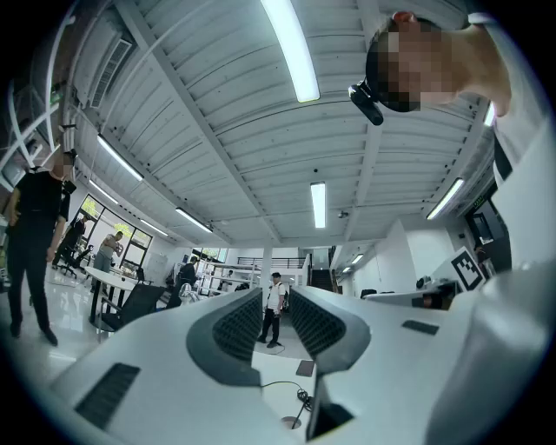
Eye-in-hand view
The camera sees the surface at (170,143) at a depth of 157.2 centimetres.
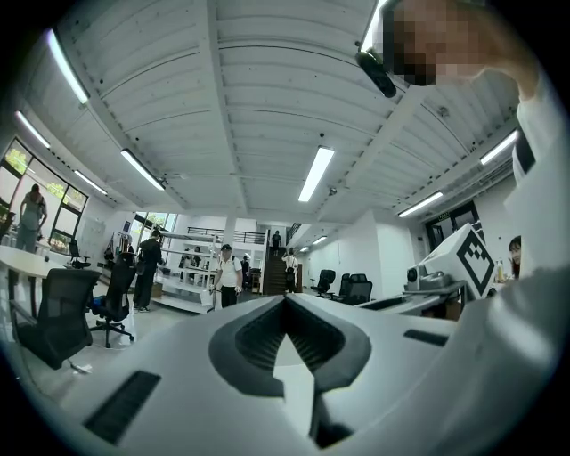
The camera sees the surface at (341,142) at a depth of 165.6 centimetres.
